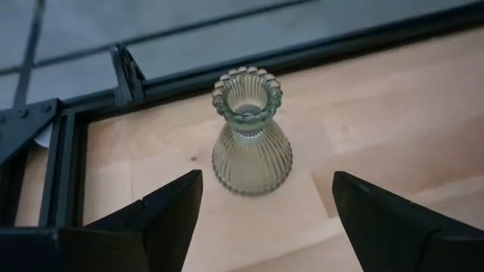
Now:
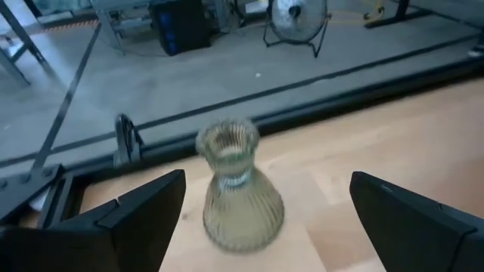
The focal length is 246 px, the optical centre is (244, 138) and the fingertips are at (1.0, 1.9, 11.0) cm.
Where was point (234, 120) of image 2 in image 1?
[254, 72]
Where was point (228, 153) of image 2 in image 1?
[246, 109]
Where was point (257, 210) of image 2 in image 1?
[269, 161]
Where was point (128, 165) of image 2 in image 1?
[131, 103]
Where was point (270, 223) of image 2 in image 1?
[280, 172]
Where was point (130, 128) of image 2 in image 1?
[128, 60]
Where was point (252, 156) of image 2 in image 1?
[273, 114]
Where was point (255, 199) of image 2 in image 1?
[268, 152]
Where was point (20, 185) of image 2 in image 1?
[20, 120]
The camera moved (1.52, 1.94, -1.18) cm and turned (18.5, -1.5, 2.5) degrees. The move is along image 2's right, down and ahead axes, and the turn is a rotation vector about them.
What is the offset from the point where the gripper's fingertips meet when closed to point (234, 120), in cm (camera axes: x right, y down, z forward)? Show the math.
In image 1: (254, 72)
Lens distortion: small
With the camera's turn undone = (254, 72) rotated by (-18.5, 1.5, -2.5) degrees = (259, 152)
Shift in y = 152 - 120 = 32 px
Pixels from centre = 152 - 138 = 14 px
Depth = (focal length × move down - pixels from centre × move ahead) / shift = (246 × 1.94 - 14 × (-1.18)) / 32 = (477.24 - (-16.52)) / 32 = 493.76 / 32 = 15.4 cm
Right of the camera = (x - centre x) × depth / focal length = (234 - 244) × 15.4 / 246 = -0.6 cm
Down from the camera = (y - centre y) × depth / focal length = (120 - 138) × 15.4 / 246 = -1.1 cm
Offset = (right, down, depth) - fingertips = (-0.6, -1.1, 15.4) - (1.0, 1.9, 11.0) = (-1.6, -3.0, 4.4) cm
Would closing now pinch that exact spot? no
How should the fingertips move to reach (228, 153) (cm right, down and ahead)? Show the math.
In image 1: (246, 109)
Lens distortion: small
With the camera's turn undone = (246, 109) rotated by (-18.5, 1.5, -2.5) degrees = (253, 189)
Shift in y = 189 - 153 = 36 px
Pixels from centre = 189 - 138 = 51 px
Depth = (focal length × move down - pixels from centre × move ahead) / shift = (246 × 1.94 - 51 × (-1.18)) / 36 = (477.24 - (-60.18)) / 36 = 537.42 / 36 = 14.9 cm
Right of the camera = (x - centre x) × depth / focal length = (228 - 244) × 14.9 / 246 = -1.0 cm
Down from the camera = (y - centre y) × depth / focal length = (153 - 138) × 14.9 / 246 = 0.9 cm
Offset = (right, down, depth) - fingertips = (-1.0, 0.9, 14.9) - (1.0, 1.9, 11.0) = (-2.0, -1.0, 3.9) cm
Would closing now pinch that exact spot? no
